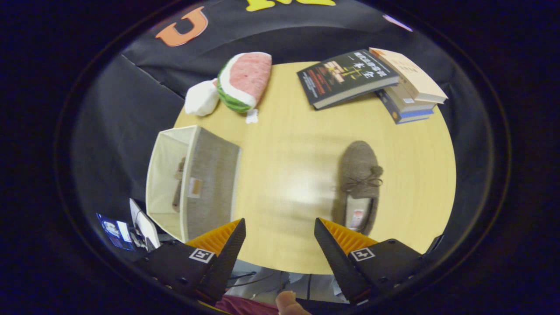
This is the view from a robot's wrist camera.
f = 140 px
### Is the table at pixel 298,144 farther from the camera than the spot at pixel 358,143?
yes

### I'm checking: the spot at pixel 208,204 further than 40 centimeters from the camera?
no

